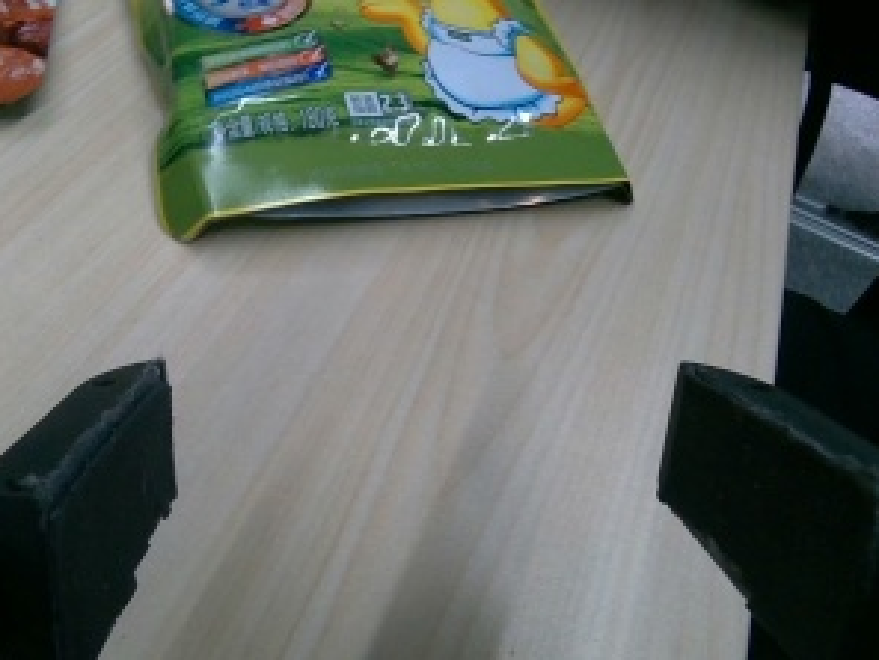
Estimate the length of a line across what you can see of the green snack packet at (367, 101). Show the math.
Actual size ≈ 12.4 cm
Opposite edges: (169, 119), (580, 83)
Size in pixels = √((580 − 169)² + (119 − 83)²) = 413 px
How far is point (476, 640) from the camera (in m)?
0.122
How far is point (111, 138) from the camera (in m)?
0.177
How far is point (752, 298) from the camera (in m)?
0.184
